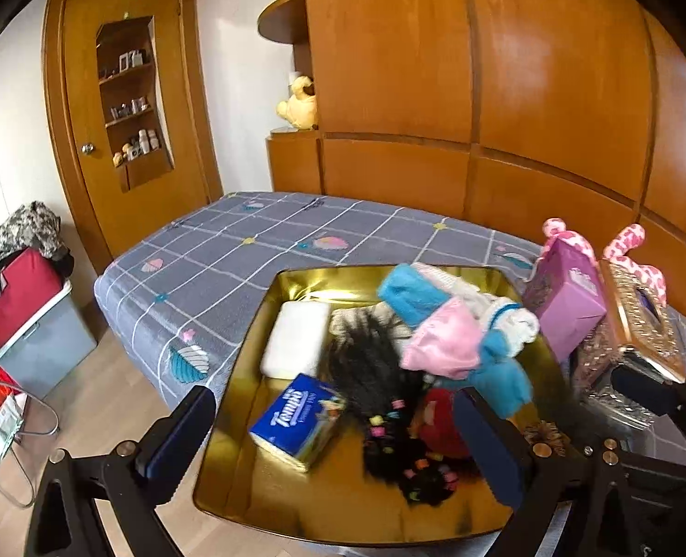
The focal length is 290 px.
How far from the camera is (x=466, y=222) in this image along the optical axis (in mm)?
549

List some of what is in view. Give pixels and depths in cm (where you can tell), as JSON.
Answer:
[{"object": "Tempo tissue pack", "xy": [299, 421], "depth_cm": 19.5}, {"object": "purple box", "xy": [567, 301], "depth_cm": 20.6}, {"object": "ornate tissue box", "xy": [637, 324]}, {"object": "black hairpiece", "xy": [373, 375], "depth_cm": 21.7}, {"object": "gold tray", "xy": [327, 504], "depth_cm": 16.0}]

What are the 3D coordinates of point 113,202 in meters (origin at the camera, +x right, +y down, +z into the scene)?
(-1.305, -0.478, 1.194)

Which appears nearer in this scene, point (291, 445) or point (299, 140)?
point (291, 445)

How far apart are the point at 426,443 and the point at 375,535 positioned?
8.0cm

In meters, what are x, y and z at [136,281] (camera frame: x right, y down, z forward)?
(-0.401, -0.004, 0.447)

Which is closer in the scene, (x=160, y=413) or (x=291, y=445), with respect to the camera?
(x=291, y=445)

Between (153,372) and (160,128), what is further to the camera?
(160,128)

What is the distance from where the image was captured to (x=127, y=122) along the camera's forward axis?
5.569ft

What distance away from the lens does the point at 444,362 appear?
196 mm

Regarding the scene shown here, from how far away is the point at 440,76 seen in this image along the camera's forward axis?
443 millimetres

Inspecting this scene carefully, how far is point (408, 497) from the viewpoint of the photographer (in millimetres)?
159

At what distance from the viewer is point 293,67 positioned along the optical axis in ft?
3.48

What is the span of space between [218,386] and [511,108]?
64.8 cm

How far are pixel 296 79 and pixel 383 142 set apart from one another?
0.33 meters

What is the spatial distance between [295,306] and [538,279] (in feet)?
0.99

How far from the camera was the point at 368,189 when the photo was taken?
26.97 inches

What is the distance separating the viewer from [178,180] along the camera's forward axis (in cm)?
154.8
